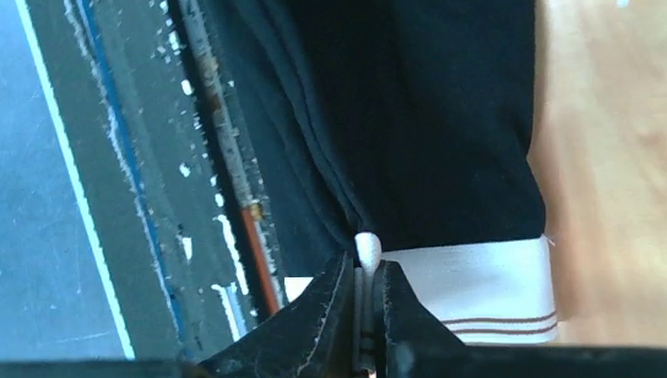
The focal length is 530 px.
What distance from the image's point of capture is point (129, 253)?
1.076 feet

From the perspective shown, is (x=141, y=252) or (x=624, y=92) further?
(x=141, y=252)

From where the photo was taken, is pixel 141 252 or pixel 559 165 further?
pixel 141 252

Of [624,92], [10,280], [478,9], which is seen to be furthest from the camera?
[10,280]

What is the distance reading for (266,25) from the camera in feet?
0.690

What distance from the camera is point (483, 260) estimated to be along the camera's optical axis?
0.183 metres

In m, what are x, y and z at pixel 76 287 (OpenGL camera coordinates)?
(-0.174, -0.068, -0.375)

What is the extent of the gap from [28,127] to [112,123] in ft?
0.322

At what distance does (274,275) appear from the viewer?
0.274 metres

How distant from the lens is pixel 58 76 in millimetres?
338

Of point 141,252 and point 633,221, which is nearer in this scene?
point 633,221

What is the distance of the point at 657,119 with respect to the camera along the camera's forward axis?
0.151 m

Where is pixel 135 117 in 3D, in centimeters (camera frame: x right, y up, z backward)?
(-10.8, 3.9, -30.5)

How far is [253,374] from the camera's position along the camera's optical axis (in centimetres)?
7.1

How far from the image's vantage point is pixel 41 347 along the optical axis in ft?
1.400

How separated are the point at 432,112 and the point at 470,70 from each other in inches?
0.78

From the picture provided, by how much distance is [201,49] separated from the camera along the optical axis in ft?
0.891

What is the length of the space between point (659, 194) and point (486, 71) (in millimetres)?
68

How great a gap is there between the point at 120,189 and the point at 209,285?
3.20 inches

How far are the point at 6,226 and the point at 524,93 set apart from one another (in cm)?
40.2

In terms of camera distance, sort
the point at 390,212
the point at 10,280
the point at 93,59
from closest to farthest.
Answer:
the point at 390,212 < the point at 93,59 < the point at 10,280

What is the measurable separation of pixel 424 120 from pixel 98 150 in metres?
0.219

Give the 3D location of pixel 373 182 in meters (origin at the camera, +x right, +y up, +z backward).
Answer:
(0.016, 0.002, -0.197)
